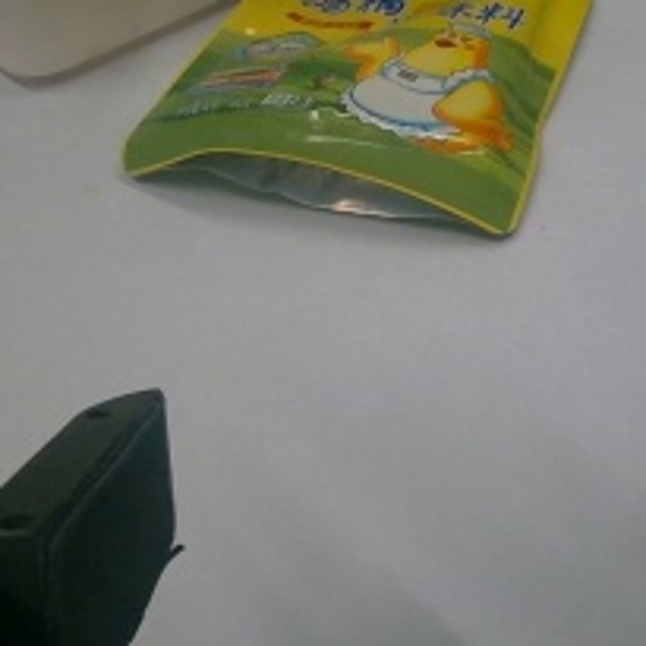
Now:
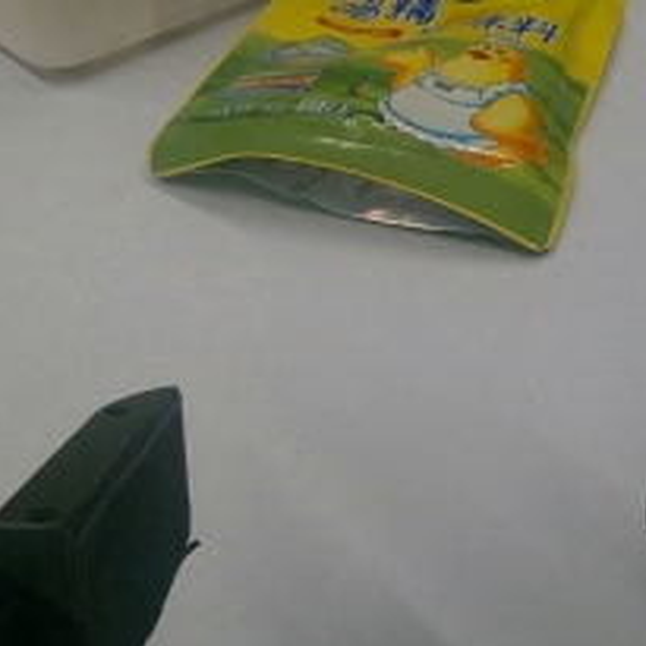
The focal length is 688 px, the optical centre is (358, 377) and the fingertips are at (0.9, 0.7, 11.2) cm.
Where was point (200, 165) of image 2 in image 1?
[170, 162]
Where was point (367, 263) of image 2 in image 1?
[335, 253]
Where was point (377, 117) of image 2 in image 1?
[340, 109]
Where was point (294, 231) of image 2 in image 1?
[264, 224]
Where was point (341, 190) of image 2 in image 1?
[309, 182]
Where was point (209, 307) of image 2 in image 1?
[181, 301]
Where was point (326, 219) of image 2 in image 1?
[294, 211]
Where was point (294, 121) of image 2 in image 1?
[260, 116]
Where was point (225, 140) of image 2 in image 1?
[194, 137]
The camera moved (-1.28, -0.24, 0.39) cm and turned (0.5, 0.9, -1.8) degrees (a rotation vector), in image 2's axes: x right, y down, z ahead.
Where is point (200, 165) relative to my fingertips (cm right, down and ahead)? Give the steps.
Match in image 1: (170, 162)
Lens distortion: small
Without the rotation = (170, 162) rotated by (-0.5, -0.9, 1.8) degrees = (166, 162)
Disparity in x = 166 - 200 = -34 px
Pixels from centre = 166 - 358 = -192 px
Depth = (focal length * move right - pixels from centre * move ahead) / disparity = (688 * (-1.28) - (-192) * 0.39) / (-34) = (-880.64 - (-74.88)) / (-34) = -805.76 / (-34) = 23.7 cm
Right of the camera = (x - centre x) * depth / focal length = (200 - 358) * 23.7 / 688 = -5.4 cm
Down from the camera = (y - centre y) * depth / focal length = (165 - 377) * 23.7 / 688 = -7.3 cm
Offset = (right, down, depth) - fingertips = (-5.4, -7.3, 23.7) - (0.9, 0.7, 11.2) = (-6.3, -8.0, 12.5) cm
If I closed now, would that point be between the fingertips? no
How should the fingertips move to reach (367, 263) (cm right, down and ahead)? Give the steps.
Match in image 1: (335, 253)
Lens distortion: small
Without the rotation = (335, 253) rotated by (-0.5, -0.9, 1.8) degrees = (328, 258)
Disparity in x = 328 - 367 = -39 px
Pixels from centre = 328 - 358 = -30 px
Depth = (focal length * move right - pixels from centre * move ahead) / disparity = (688 * (-1.28) - (-30) * 0.39) / (-39) = (-880.64 - (-11.7)) / (-39) = -868.94 / (-39) = 22.3 cm
Right of the camera = (x - centre x) * depth / focal length = (367 - 358) * 22.3 / 688 = 0.3 cm
Down from the camera = (y - centre y) * depth / focal length = (263 - 377) * 22.3 / 688 = -3.7 cm
Offset = (right, down, depth) - fingertips = (0.3, -3.7, 22.3) - (0.9, 0.7, 11.2) = (-0.6, -4.4, 11.1) cm
If I closed now, would that point be between the fingertips? no
